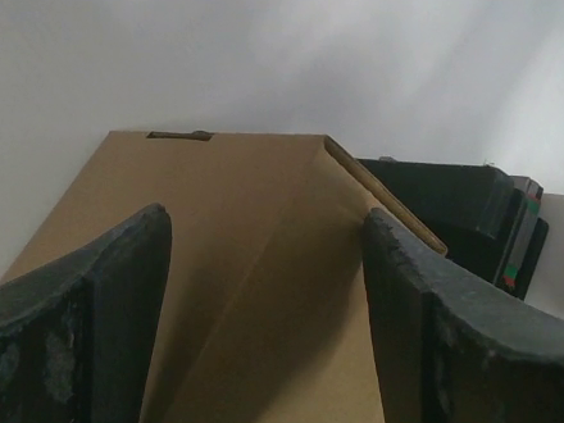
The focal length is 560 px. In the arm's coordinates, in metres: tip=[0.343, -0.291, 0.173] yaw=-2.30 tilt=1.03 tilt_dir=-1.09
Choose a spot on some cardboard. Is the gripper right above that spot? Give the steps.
Cardboard: at (262, 378)
Where the gripper would land: (262, 213)
Gap right in the image: about -0.009 m
Gap up in the image: about -0.036 m
Image right, in the arm's axes = (cos(yaw), sin(yaw)) = (cos(-2.30), sin(-2.30)) = (-0.666, -0.746)
Image up, in the arm's axes = (-sin(yaw), cos(yaw)) = (0.746, -0.666)
Move = gap right * image right + gap up * image up = -0.009 * (-0.666, -0.746) + (-0.036) * (0.746, -0.666) = (-0.021, 0.031) m
New position = tip + move = (0.343, -0.291) + (-0.021, 0.031) = (0.322, -0.260) m
Distance to move = sqrt((-0.021)^2 + 0.031^2) = 0.037 m
Lined up (within 0.02 m)? 0.037 >= 0.02, so no
